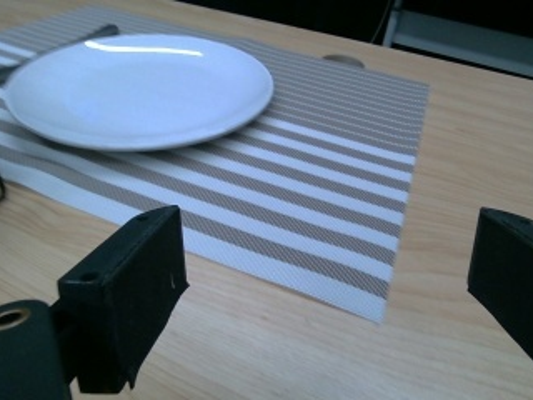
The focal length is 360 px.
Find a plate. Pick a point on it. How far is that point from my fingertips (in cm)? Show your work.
Where the fingertips would meet: pixel (324, 221), depth ≈ 11.2 cm
Plate: pixel (129, 92), depth ≈ 30.7 cm
Ahead = object depth - fingertip depth = 30.7 - 11.2 = 19.5 cm
Right of the fingertips ≈ -15.1 cm
Down from the fingertips ≈ -9.8 cm
Distance = √(ahead² + right² + down²) = √(19.5² + (-15.1)² + (-9.8)²) = 26.5 cm
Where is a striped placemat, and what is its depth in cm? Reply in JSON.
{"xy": [287, 190], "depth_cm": 23.8}
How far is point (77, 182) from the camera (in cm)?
22.6
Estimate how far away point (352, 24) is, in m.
1.894
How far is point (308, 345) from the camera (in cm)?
16.2
